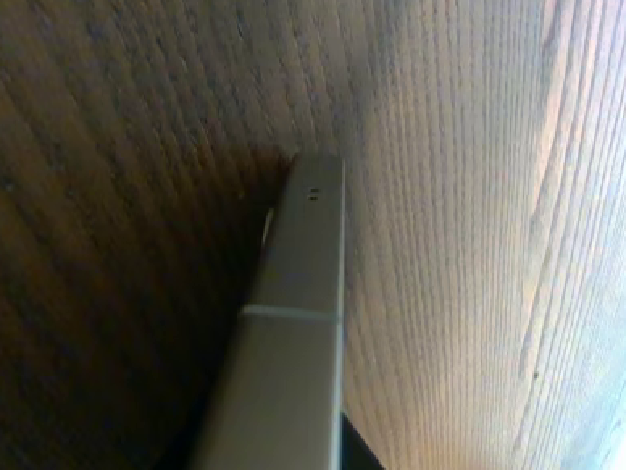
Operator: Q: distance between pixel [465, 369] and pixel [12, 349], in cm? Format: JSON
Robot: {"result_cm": 15.7}
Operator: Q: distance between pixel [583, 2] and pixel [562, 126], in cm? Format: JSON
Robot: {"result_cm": 3.7}
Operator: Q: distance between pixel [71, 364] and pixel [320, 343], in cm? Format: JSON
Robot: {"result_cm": 3.5}
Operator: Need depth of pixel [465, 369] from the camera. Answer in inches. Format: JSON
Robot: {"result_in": 7.3}
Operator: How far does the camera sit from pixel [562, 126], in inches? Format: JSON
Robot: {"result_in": 6.7}
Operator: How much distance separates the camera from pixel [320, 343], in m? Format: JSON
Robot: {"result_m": 0.063}
